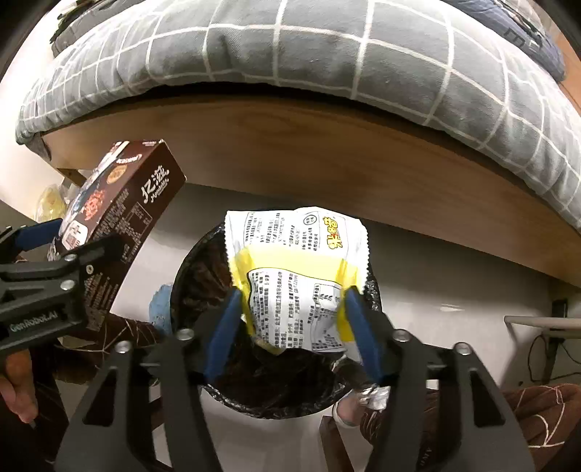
depth of point (441, 378) ~6.1 centimetres
Which of point (276, 260) and point (358, 316) is at the greater distance from the camera? point (276, 260)
Pick the farther one: point (295, 264) or point (284, 389). point (284, 389)
